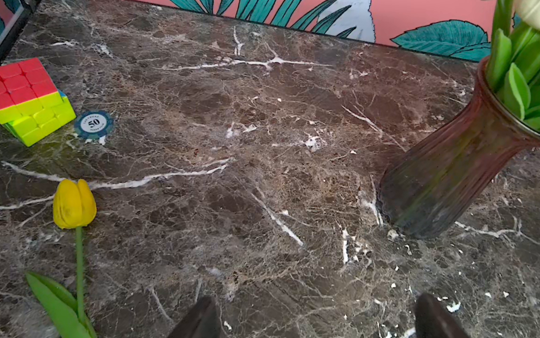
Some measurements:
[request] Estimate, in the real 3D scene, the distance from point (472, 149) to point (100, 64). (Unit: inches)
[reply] approximately 18.7 in
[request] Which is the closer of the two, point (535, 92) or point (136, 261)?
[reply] point (535, 92)
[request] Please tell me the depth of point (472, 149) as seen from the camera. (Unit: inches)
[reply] approximately 11.0 in
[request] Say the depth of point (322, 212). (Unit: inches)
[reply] approximately 15.7 in
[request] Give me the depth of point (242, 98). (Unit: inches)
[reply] approximately 18.4 in
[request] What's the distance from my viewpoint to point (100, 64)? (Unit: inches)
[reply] approximately 17.9 in
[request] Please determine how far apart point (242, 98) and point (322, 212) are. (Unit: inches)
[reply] approximately 7.7 in
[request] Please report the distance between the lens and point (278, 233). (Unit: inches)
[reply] approximately 14.8 in
